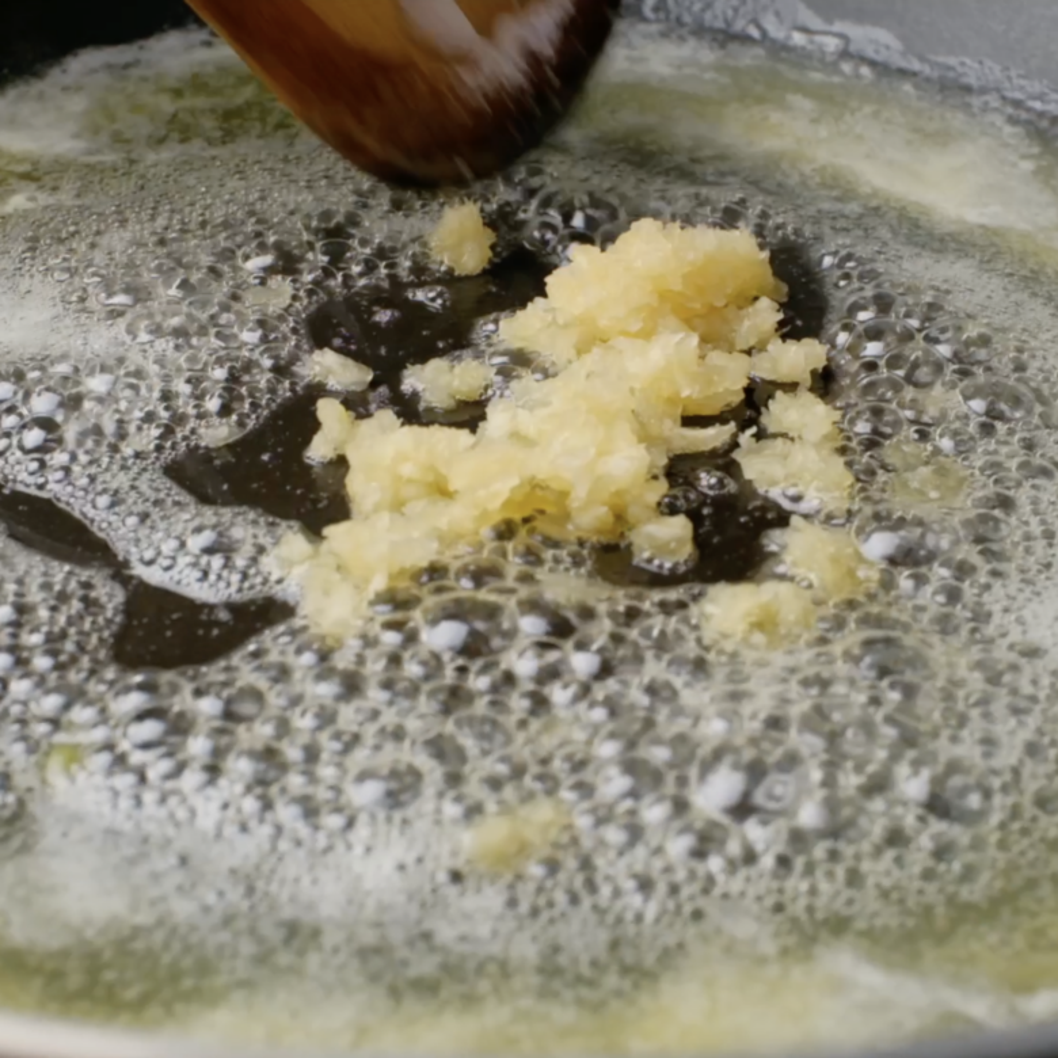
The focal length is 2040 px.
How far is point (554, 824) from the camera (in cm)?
18.2
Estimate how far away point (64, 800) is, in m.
0.185
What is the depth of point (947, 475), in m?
0.214
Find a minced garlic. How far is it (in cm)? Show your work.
Pixel: (585, 426)
Edges: (280, 556), (817, 345)
Size in pixels = √((817 - 280)² + (556 - 345)²) = 577 px
Physical size ≈ 6.0 cm
Distance = focal length · physical size / size in pixels = 2040 · 6.0 / 577 = 21.2 cm
